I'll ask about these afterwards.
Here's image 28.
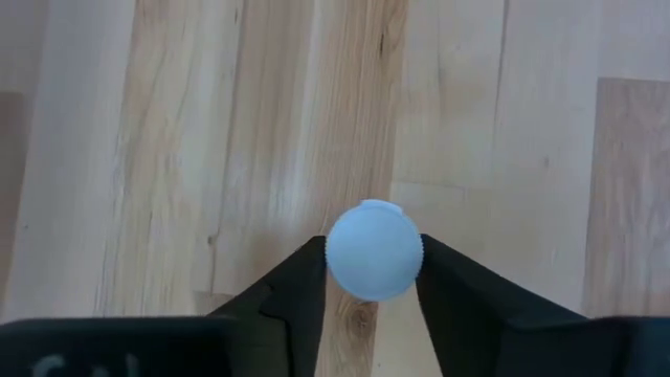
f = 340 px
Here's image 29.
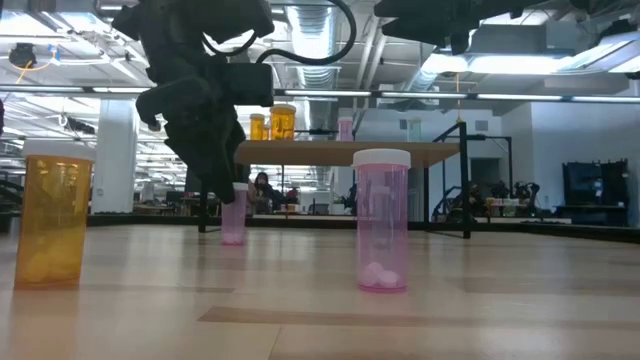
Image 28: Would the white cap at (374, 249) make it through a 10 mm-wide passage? no
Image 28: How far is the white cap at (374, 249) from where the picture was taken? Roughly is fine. approximately 93 mm
